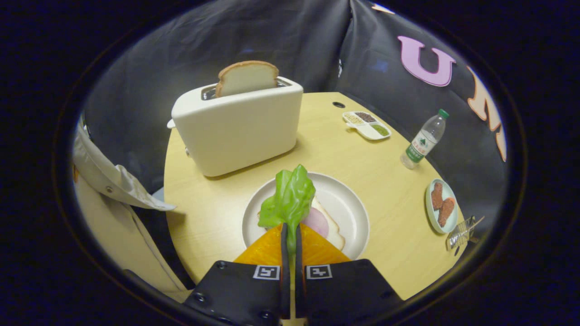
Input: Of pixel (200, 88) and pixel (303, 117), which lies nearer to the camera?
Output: Pixel (200, 88)
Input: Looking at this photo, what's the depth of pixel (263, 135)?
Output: 24.4 centimetres
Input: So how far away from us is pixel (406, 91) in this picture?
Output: 43.4 centimetres
